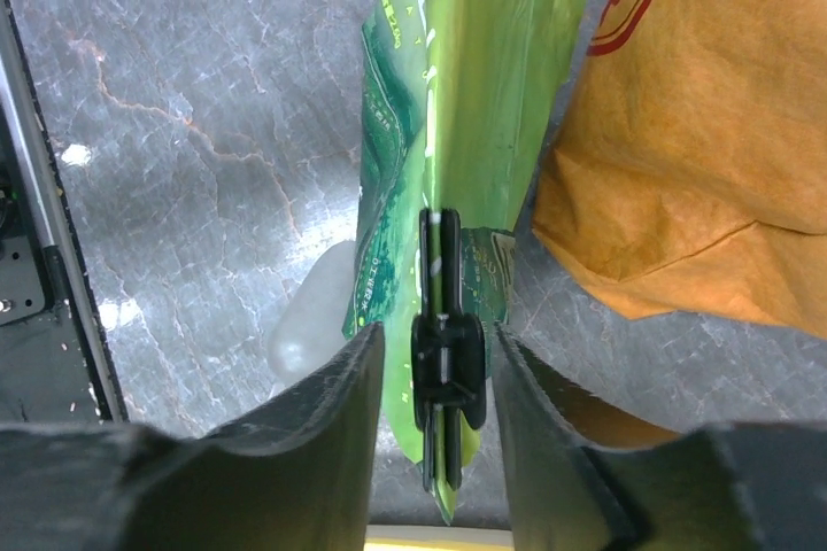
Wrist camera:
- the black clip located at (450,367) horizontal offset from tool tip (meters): right 0.004
